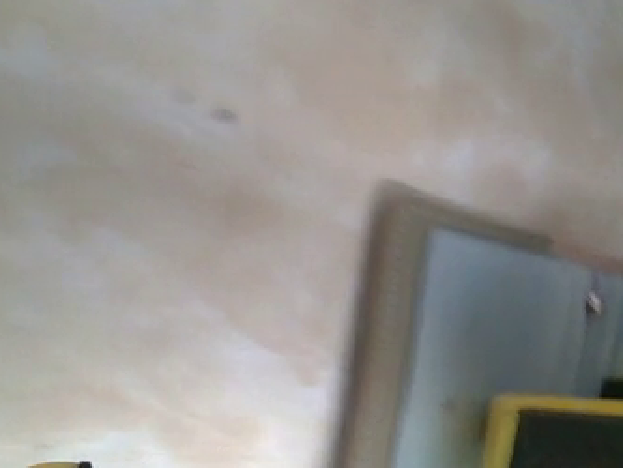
Q: Between point (554,384) and point (124,135), which is nearer the lens?
A) point (554,384) B) point (124,135)
A: B
Q: Depth to point (532,229), please.
A) 21 cm B) 40 cm
A: A
Q: Which is nearer in depth, point (144,412) or point (500,117)?
A) point (500,117) B) point (144,412)
A: B
Q: Could you estimate how far point (223,360) is from the camera?
A) 17 cm B) 30 cm
A: A
Q: How far does the camera sit from point (152,463)?
A) 16 cm B) 8 cm
A: A
Q: Tell me the distance between point (144,412) and point (152,463). Measure in centimetres. Round it.
A: 1 cm
